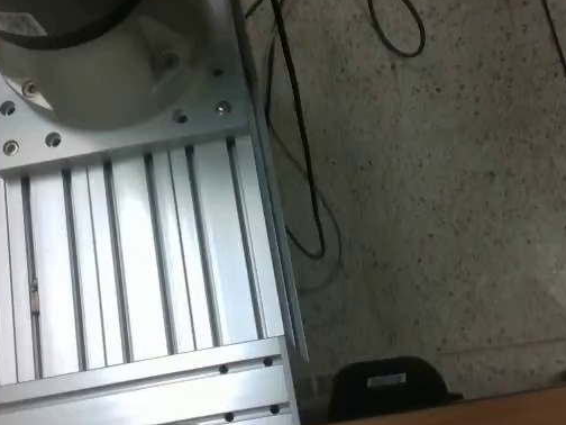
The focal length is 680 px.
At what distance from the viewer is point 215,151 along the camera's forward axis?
479 mm

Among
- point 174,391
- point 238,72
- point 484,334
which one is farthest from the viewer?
point 484,334

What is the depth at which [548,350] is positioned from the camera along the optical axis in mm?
1199

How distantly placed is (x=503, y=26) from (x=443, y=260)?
0.47 metres

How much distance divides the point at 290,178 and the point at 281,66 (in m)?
0.23

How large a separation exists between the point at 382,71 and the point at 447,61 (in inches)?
4.85

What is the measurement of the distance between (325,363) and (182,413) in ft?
2.62

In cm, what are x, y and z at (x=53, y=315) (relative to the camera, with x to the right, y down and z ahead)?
(-15.5, 6.9, 46.1)

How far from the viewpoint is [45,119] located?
1.526 feet

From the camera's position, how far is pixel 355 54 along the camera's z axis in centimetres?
133.1

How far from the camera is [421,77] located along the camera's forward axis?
1316mm

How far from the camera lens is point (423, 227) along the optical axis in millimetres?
1250

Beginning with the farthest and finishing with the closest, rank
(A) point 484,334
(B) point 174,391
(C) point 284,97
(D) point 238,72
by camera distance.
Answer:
1. (C) point 284,97
2. (A) point 484,334
3. (D) point 238,72
4. (B) point 174,391

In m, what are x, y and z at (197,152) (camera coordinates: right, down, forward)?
(-0.061, -0.042, 0.480)

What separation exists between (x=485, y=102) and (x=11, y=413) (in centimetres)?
107.0

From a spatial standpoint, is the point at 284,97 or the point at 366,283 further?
the point at 284,97

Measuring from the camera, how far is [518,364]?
1.20 m

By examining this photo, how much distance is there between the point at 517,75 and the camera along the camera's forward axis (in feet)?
4.29

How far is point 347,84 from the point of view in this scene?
1319mm

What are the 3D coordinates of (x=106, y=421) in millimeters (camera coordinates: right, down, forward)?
(-113, 134, 440)

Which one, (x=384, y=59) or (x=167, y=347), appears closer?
(x=167, y=347)

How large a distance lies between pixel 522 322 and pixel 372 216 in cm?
31.1

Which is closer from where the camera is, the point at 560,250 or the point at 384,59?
the point at 560,250
